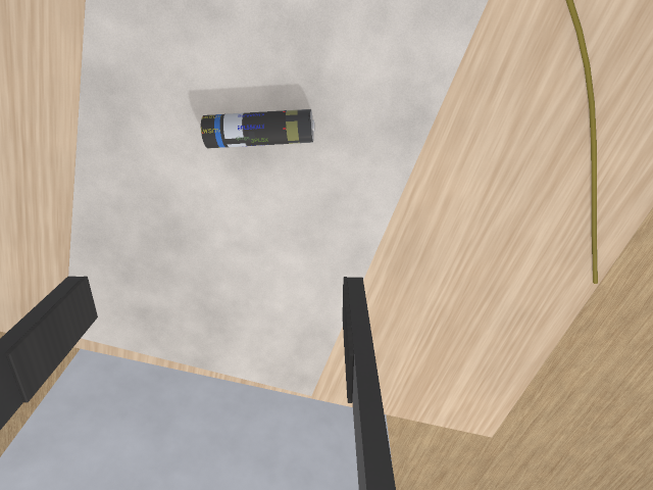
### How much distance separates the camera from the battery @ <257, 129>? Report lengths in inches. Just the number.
10.9

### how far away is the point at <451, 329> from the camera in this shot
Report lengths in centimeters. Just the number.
37.7

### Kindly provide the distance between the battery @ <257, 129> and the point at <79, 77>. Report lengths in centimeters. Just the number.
12.1

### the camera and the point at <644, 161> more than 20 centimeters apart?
yes

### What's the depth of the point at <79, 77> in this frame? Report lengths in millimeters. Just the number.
284

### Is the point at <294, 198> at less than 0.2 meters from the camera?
no

